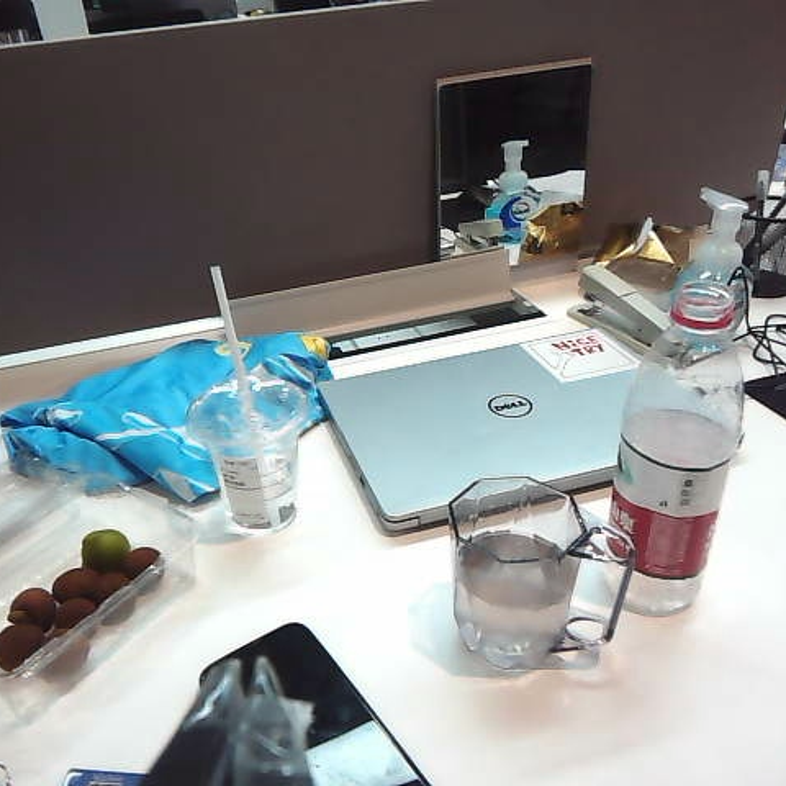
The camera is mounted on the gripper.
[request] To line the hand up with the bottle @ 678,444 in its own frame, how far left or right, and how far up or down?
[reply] Right: 21.8 centimetres / down: 15.7 centimetres
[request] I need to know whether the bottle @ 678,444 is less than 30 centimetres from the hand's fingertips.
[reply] No
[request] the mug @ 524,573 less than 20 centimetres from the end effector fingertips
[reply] No
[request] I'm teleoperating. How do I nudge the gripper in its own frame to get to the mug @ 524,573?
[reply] Right: 12.5 centimetres / down: 21.5 centimetres / forward: 25.8 centimetres
